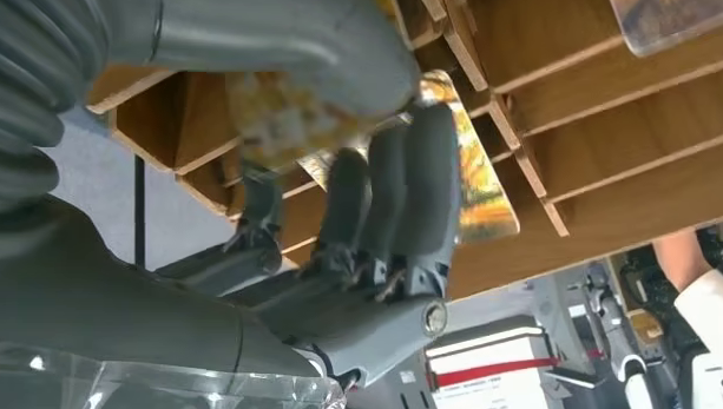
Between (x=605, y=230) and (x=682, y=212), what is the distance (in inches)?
1.09

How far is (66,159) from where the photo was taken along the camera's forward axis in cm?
157.6

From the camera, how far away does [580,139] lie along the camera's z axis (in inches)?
6.92

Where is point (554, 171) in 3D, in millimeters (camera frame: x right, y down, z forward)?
(70, -12, 178)

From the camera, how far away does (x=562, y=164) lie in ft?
0.581

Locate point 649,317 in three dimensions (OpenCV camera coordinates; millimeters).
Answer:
(1181, 465, 1974)

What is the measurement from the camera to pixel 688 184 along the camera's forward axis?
0.590ft

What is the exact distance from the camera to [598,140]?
173 millimetres

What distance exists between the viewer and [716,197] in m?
0.174

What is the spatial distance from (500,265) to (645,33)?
107 mm

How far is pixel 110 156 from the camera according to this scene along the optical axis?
1.599 meters

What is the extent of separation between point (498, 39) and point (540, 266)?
0.095 m

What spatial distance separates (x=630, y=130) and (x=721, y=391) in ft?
6.332

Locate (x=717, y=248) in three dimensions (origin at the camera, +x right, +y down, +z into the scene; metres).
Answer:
(1.294, 0.159, 1.727)

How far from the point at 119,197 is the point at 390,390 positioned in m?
1.146

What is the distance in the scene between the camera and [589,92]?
156 mm

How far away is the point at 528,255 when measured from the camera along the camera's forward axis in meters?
0.202
